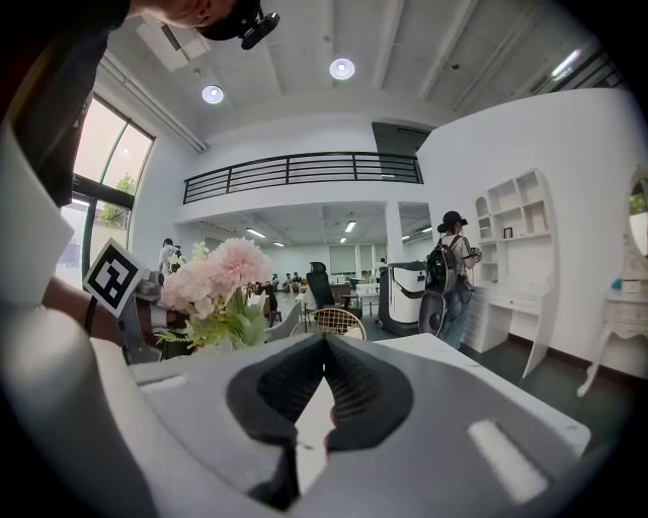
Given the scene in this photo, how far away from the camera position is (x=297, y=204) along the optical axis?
3.03m

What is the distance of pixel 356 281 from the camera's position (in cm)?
677.7

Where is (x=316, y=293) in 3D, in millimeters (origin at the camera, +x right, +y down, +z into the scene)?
(-117, 455, 1961)

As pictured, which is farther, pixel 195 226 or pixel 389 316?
pixel 195 226

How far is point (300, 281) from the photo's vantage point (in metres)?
6.86

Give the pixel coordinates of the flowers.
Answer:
(215, 283)

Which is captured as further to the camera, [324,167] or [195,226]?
[195,226]

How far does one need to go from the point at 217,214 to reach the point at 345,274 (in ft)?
18.40

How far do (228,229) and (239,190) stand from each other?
2.25m

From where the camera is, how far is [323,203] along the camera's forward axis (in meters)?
3.06

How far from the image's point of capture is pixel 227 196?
3025 mm

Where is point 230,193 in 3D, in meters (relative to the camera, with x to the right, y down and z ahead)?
(-2.177, -1.501, 3.024)

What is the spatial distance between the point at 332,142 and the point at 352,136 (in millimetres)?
598

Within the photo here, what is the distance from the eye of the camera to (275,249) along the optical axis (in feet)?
22.29

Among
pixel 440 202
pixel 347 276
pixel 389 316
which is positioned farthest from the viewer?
pixel 347 276

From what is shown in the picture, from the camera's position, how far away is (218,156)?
323.4cm

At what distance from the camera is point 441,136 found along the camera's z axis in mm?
2054

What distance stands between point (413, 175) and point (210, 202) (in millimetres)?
5020
